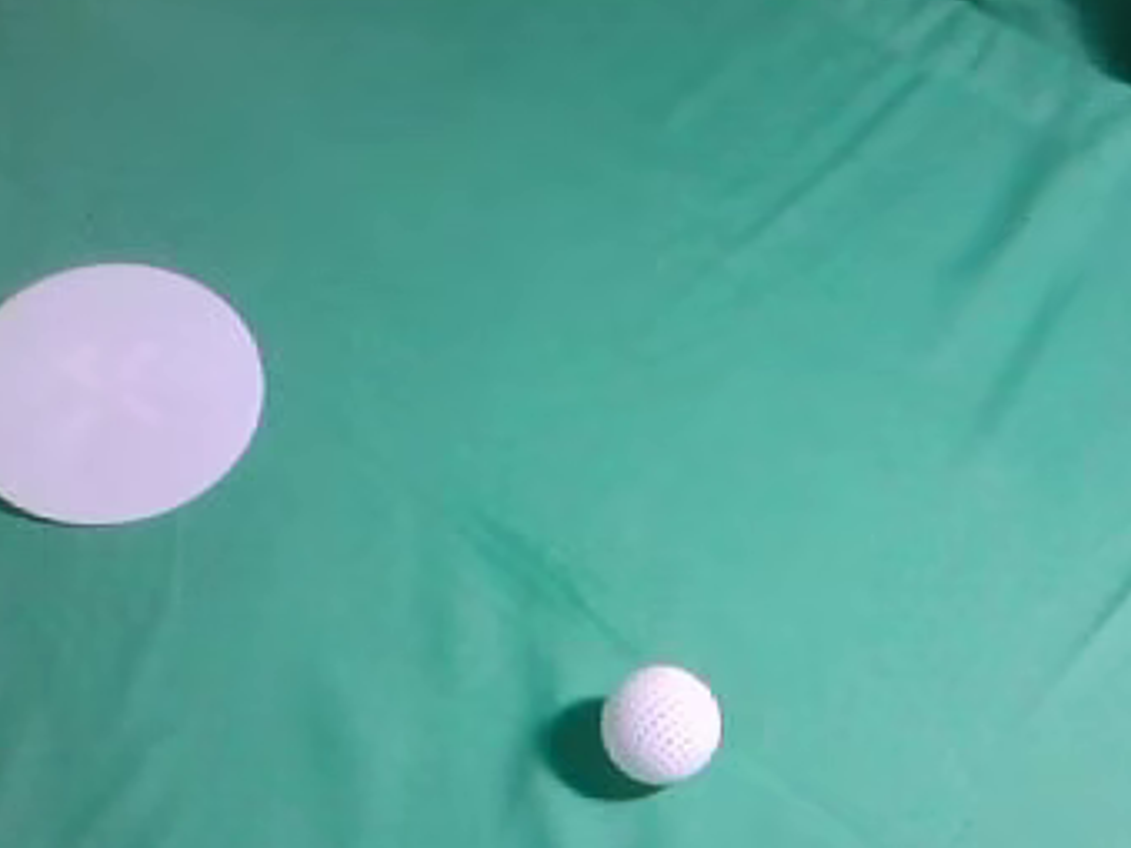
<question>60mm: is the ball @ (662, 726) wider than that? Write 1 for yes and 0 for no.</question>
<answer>0</answer>
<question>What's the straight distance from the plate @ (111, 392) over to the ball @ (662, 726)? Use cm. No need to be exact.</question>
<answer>I get 28cm.</answer>
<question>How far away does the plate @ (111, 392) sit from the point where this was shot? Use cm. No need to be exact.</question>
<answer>Somewhere near 66cm.</answer>
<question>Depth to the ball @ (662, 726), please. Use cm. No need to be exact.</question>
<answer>It's about 54cm away.</answer>
